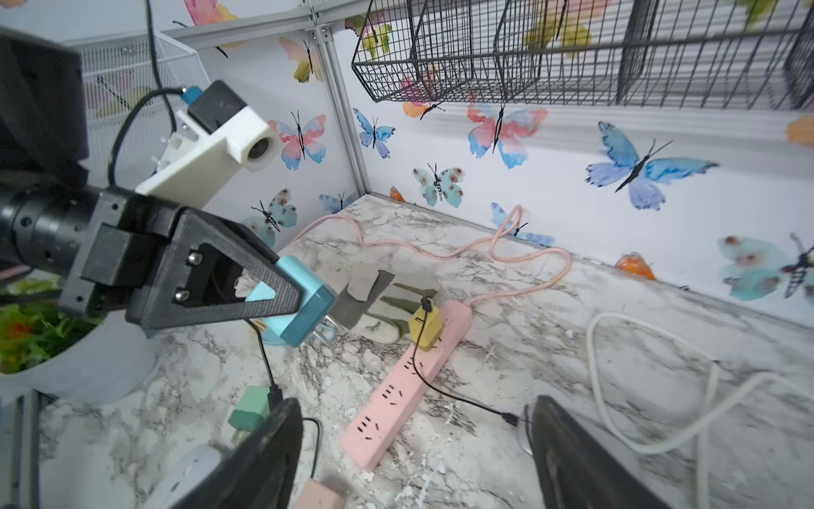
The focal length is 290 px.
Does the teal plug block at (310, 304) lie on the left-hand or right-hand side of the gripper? left
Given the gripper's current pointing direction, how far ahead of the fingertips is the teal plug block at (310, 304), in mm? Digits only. 77
